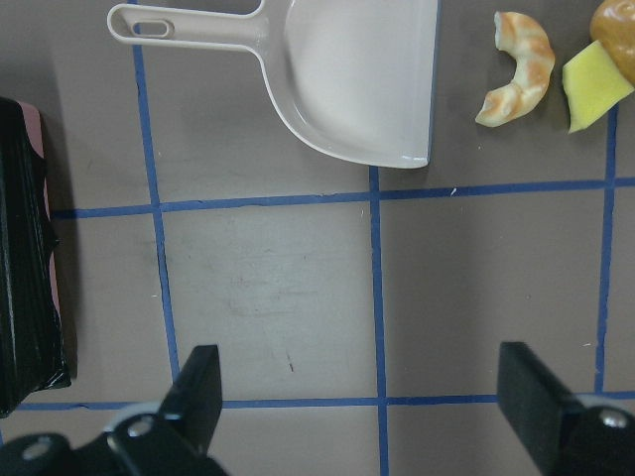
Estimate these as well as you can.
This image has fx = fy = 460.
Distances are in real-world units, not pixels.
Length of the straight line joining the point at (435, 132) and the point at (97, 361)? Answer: About 18.2 inches
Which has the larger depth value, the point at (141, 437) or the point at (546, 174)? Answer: The point at (546, 174)
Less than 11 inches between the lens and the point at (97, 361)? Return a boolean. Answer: False
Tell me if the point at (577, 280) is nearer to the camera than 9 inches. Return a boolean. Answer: False
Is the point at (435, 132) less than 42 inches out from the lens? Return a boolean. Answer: True
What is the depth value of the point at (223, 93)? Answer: About 19.0 inches
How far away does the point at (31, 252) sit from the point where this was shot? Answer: About 18.5 inches
